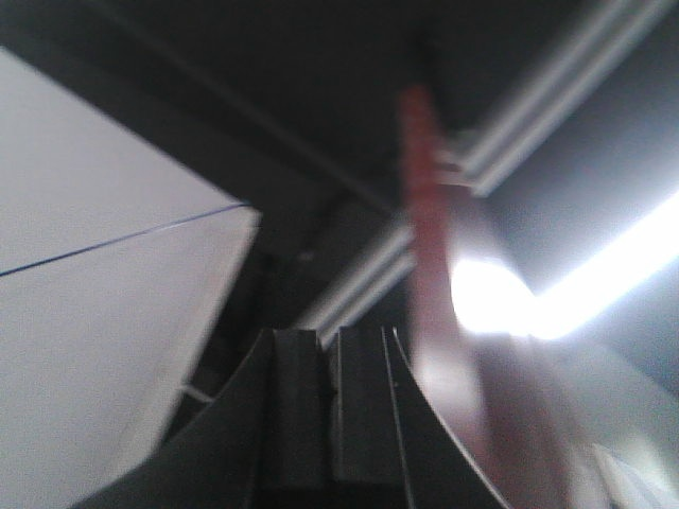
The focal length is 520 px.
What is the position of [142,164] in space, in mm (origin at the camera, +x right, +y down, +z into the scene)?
(-308, -111, 884)

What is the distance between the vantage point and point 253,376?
0.090 metres

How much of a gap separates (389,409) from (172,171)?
2.929 ft

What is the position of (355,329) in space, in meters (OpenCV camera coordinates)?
(0.006, 0.019, 0.103)

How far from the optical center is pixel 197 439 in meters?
0.071

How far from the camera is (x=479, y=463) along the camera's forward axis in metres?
0.191

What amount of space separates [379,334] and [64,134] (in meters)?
0.841

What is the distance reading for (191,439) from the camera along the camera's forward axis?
0.071 metres

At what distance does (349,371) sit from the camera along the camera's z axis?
9.0 cm

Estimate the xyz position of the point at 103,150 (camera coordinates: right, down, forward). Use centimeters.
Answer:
(-35.8, -13.0, 84.8)

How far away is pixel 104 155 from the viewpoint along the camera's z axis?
33.14 inches

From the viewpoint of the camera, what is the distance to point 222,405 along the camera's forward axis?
0.081m

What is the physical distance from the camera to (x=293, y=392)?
0.283ft

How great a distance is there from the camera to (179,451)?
0.068m

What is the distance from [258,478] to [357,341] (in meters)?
0.036

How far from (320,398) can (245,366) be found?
16 millimetres
